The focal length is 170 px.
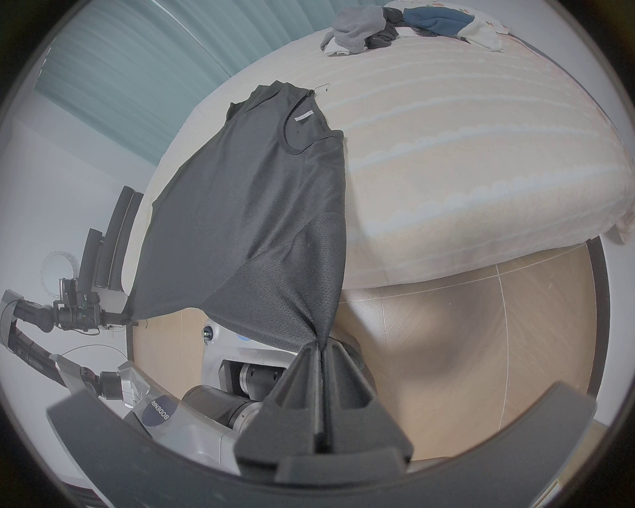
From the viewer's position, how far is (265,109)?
0.302 metres

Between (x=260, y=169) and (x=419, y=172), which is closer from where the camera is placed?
(x=419, y=172)

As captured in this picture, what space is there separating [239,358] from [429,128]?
1.884 ft

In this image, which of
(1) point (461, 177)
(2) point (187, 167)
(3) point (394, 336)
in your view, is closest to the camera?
(1) point (461, 177)

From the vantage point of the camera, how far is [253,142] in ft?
0.886

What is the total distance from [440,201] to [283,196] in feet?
0.549

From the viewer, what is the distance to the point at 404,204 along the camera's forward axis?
150 millimetres

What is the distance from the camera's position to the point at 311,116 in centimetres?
22.7

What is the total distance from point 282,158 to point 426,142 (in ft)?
0.601

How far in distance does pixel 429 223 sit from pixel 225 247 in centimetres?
24.7

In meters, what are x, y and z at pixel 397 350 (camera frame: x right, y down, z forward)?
(0.256, 0.306, 0.472)

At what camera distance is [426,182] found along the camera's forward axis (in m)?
0.142

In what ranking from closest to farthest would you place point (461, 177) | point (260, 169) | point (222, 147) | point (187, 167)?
point (461, 177), point (260, 169), point (222, 147), point (187, 167)

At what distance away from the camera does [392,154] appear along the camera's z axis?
0.163 m

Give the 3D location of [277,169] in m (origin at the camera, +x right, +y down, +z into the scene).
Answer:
(-0.053, -0.113, 0.211)

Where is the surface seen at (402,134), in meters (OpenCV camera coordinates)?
(0.101, -0.142, 0.164)

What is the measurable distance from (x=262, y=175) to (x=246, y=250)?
0.108 metres

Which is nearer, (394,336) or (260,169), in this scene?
(260,169)

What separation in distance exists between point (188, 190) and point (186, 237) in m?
0.135

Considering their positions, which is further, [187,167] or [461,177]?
[187,167]

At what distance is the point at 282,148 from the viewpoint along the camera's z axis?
228 millimetres

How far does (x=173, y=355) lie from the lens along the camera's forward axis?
889 millimetres

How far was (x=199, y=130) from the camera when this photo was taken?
1.743 ft
